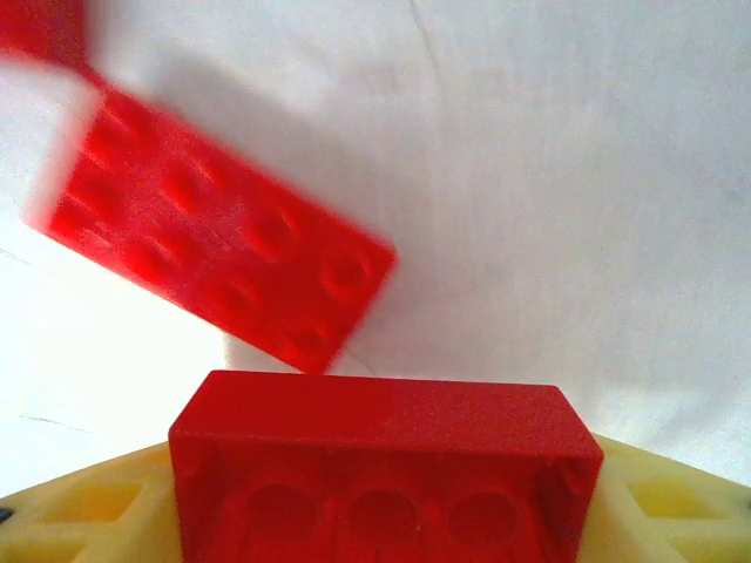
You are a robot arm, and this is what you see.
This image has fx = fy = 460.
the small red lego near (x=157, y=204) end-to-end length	0.059 metres
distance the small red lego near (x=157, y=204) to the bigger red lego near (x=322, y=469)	0.056 metres
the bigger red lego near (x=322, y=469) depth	0.066 metres
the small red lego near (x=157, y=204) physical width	0.031 metres
